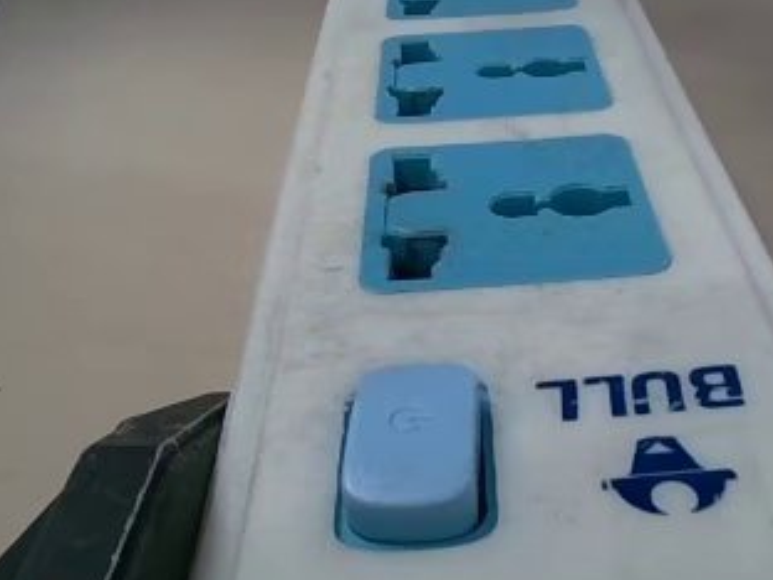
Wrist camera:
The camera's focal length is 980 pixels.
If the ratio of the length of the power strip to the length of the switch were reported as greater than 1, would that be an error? no
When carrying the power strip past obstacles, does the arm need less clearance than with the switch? no
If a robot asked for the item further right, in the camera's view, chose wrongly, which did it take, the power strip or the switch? the switch
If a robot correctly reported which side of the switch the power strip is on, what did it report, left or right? right
